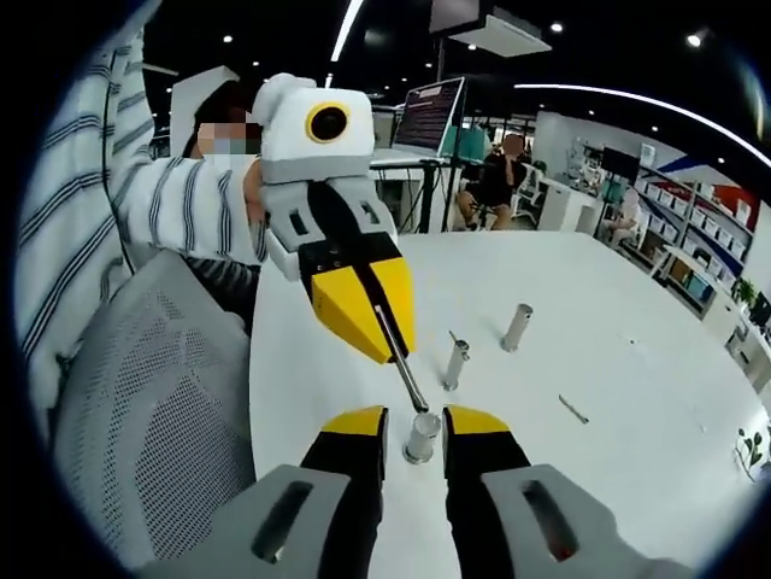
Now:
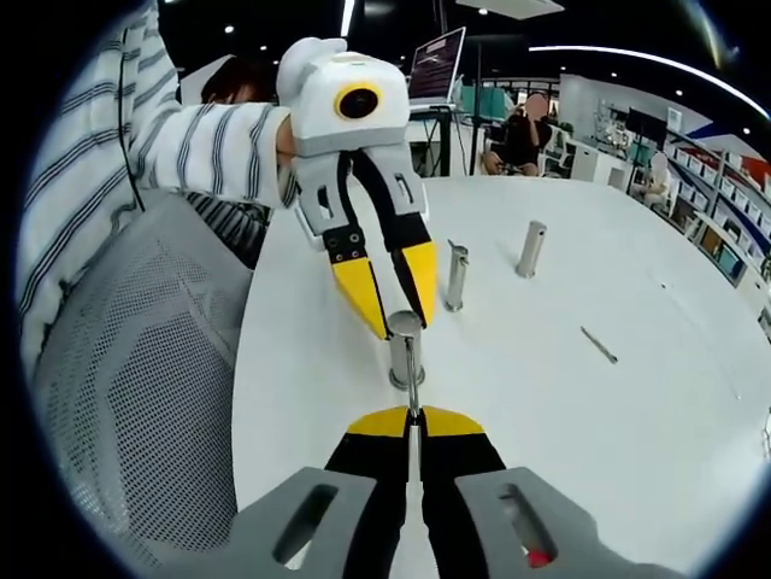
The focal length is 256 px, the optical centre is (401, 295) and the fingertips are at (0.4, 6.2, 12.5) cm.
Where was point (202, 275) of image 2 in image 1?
[203, 344]
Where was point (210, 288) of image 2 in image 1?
[211, 358]
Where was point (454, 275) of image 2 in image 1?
[454, 364]
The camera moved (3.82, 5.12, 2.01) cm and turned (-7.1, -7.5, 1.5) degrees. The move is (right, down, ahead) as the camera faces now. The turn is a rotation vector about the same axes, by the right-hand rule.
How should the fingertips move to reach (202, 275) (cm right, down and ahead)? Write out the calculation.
Match in image 1: (203, 344)
Lens distortion: too large to triangulate
Depth ≈ 22.3 cm
Right of the camera ≈ -22.4 cm
Down from the camera ≈ -2.2 cm
Offset = (right, down, depth) - fingertips = (-22.4, -2.2, 22.3) - (0.4, 6.2, 12.5) = (-22.8, -8.4, 9.8) cm
Between the fingers? no
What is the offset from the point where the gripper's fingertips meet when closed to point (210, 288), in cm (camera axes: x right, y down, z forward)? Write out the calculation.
Match in image 1: (211, 358)
Lens distortion: large, but it has little effect on this depth
With the camera's turn undone = (211, 358) rotated by (7.1, 7.5, -1.5) degrees = (263, 326)
Shift in x = 263 - 210 = 53 px
Pixels from centre = 263 - 401 = -138 px
Depth = (focal length * move right - pixels from centre * move ahead) / shift = (256 * 3.82 - (-138) * 2.01) / 53 = (977.92 - (-277.38)) / 53 = 1255.3 / 53 = 23.7 cm
Right of the camera ≈ -22.3 cm
Down from the camera ≈ -0.8 cm
Offset = (right, down, depth) - fingertips = (-22.3, -0.8, 23.7) - (0.4, 6.2, 12.5) = (-22.7, -7.0, 11.2) cm
Between the fingers? no
